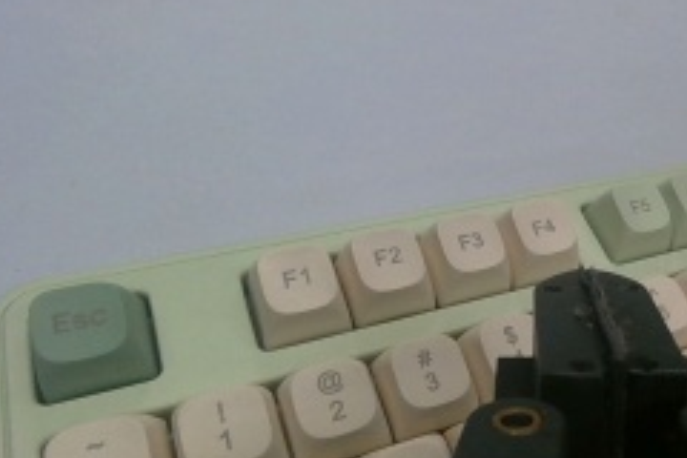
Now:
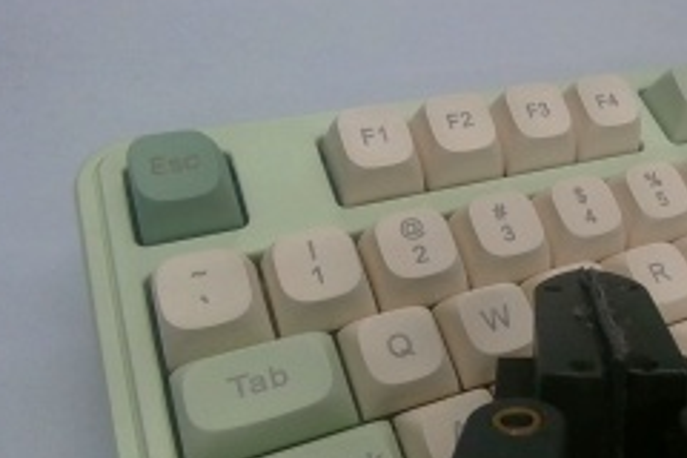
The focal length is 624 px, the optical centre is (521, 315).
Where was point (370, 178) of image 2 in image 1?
[292, 322]
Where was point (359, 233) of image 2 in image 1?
[277, 382]
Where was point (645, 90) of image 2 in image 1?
[588, 205]
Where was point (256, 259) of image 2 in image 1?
[165, 415]
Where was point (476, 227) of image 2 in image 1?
[398, 377]
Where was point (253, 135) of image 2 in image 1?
[173, 273]
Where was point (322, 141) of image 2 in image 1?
[246, 276]
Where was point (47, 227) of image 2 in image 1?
out of view
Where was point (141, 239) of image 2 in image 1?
[43, 397]
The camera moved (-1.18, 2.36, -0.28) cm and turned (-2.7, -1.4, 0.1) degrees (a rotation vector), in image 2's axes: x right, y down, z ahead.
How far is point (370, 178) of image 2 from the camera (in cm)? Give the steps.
Same point in image 1: (292, 322)
Lens distortion: small
Without the rotation = (292, 322) rotated by (2.7, 1.4, -0.1) degrees = (309, 293)
Shift in y = 293 - 178 = 115 px
Pixels from centre = 293 - 315 = -22 px
Depth = (focal length × move down - pixels from centre × move ahead) / shift = (624 × 2.36 - (-22) × (-0.28)) / 115 = (1472.64 - 6.16) / 115 = 1466.48 / 115 = 12.8 cm
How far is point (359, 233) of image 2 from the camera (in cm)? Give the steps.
Same point in image 1: (277, 382)
Lens distortion: small
Without the rotation = (277, 382) rotated by (2.7, 1.4, -0.1) degrees = (295, 352)
Shift in y = 352 - 233 = 119 px
Pixels from centre = 352 - 315 = 37 px
Depth = (focal length × move down - pixels from centre × move ahead) / shift = (624 × 2.36 - 37 × (-0.28)) / 119 = (1472.64 - (-10.36)) / 119 = 1483 / 119 = 12.5 cm
